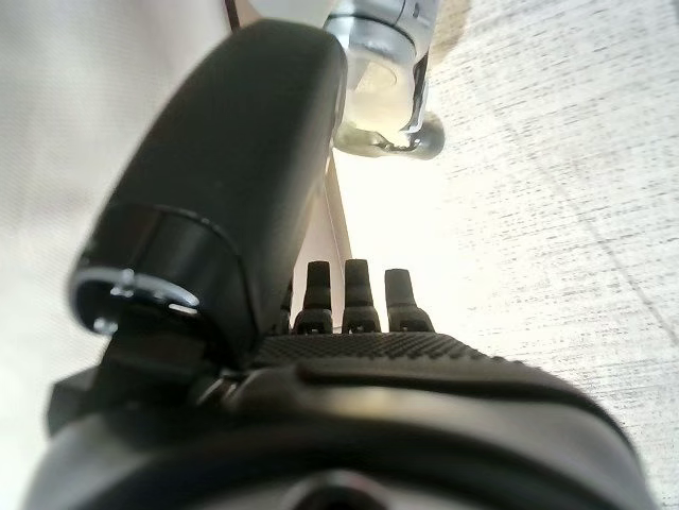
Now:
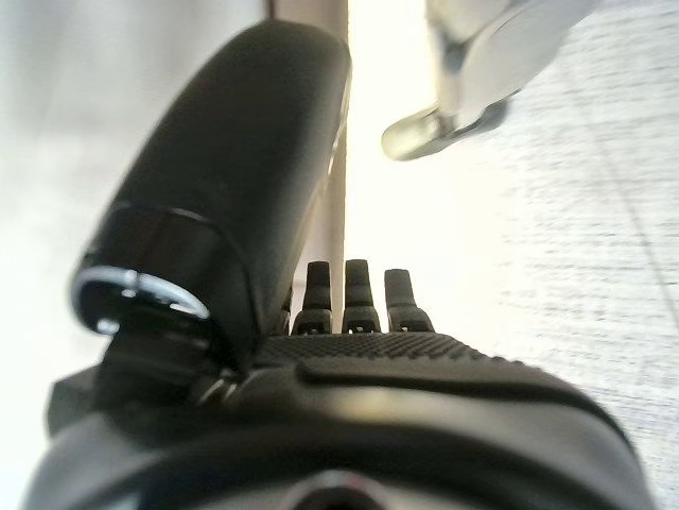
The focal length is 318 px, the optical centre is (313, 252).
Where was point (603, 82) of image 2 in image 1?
[555, 71]
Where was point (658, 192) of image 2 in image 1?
[633, 159]
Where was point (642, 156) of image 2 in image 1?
[609, 129]
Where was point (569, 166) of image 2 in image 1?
[545, 152]
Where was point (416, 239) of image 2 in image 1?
[417, 253]
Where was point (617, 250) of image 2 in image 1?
[613, 220]
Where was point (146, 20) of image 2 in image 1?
[119, 81]
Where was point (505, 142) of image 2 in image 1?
[480, 143]
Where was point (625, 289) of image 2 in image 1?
[631, 255]
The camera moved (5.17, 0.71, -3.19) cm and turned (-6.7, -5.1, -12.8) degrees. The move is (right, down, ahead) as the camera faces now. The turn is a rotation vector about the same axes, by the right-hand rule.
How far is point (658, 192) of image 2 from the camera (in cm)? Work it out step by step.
Match in image 1: (633, 159)
Lens distortion: small
Corrected for the turn = (633, 159) rotated by (6.7, 5.1, 12.8) degrees = (727, 193)
Shift in x = 727 - 658 = 69 px
Pixels from centre = 727 - 313 = 414 px
Depth = (focal length × move right - pixels from centre × move ahead) / shift = (318 × 5.17 - 414 × (-3.19)) / 69 = (1644.06 - (-1320.66)) / 69 = 2964.72 / 69 = 43.0 cm
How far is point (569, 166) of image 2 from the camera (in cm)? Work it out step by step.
Match in image 1: (545, 152)
Lens distortion: small
Corrected for the turn = (545, 152) rotated by (6.7, 5.1, 12.8) degrees = (625, 165)
Shift in x = 625 - 569 = 56 px
Pixels from centre = 625 - 313 = 312 px
Depth = (focal length × move right - pixels from centre × move ahead) / shift = (318 × 5.17 - 312 × (-3.19)) / 56 = (1644.06 - (-995.28)) / 56 = 2639.34 / 56 = 47.1 cm
